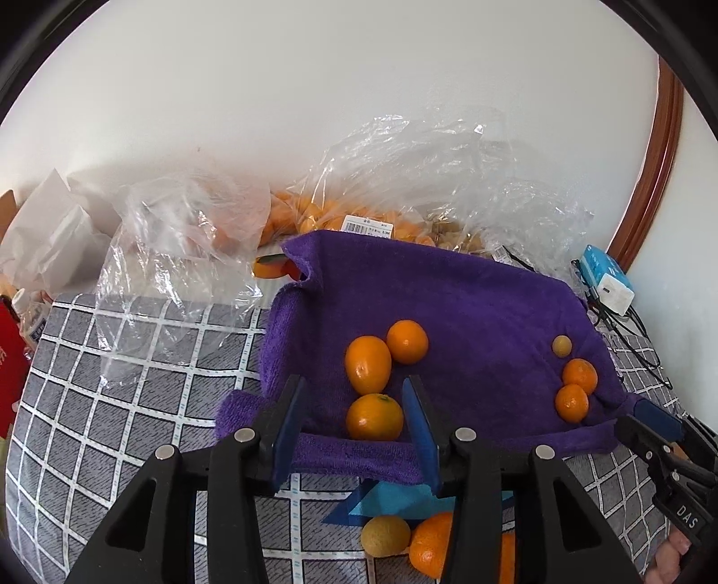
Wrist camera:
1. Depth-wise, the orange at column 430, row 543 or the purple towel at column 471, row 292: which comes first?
The orange is nearer the lens.
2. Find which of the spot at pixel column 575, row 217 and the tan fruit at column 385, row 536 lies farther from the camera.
The more distant is the spot at pixel column 575, row 217.
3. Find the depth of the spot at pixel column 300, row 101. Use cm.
Around 27.5 centimetres.
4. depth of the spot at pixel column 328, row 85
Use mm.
Around 263 millimetres.
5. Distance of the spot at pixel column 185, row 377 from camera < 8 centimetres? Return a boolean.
False
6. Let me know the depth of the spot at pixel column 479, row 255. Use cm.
The depth is 30.0 centimetres.
